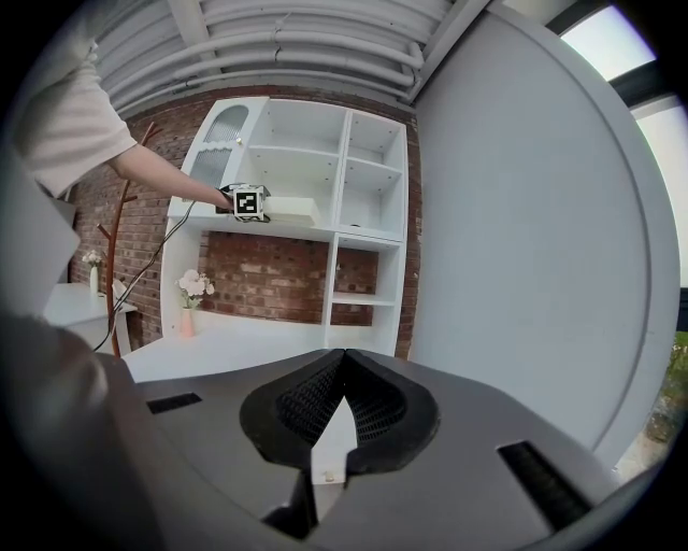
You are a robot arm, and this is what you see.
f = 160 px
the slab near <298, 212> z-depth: 45.8 cm
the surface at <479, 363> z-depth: 53.1 cm
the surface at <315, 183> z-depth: 79.7 cm
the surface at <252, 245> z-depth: 81.0 cm
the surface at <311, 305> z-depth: 87.7 cm
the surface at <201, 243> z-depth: 74.7 cm
